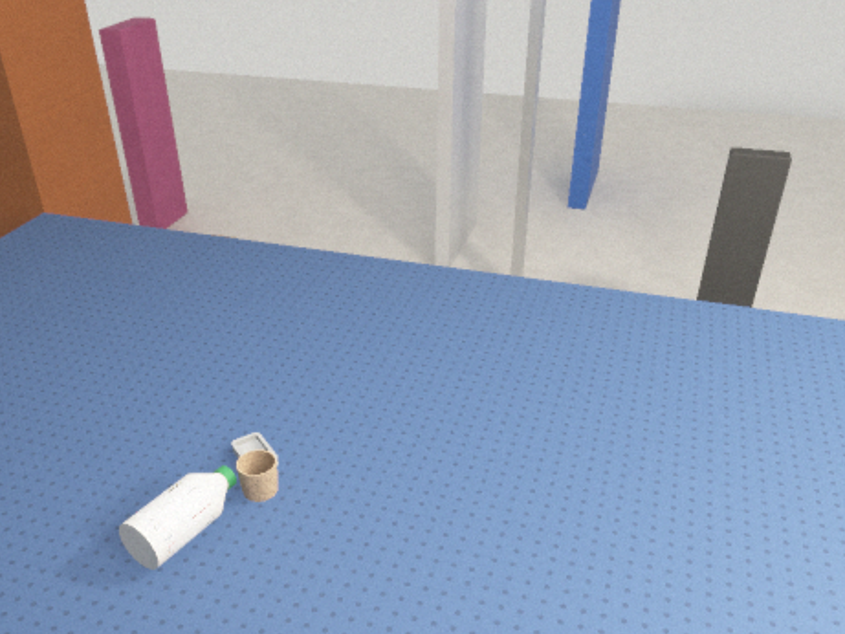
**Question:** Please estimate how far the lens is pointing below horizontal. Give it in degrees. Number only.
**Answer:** 30

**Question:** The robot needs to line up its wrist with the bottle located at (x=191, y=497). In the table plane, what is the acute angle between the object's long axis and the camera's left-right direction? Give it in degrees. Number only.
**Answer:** 57

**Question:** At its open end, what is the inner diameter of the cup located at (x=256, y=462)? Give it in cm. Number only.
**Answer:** 4.8

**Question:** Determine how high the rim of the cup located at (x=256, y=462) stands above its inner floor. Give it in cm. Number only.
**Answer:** 4.5

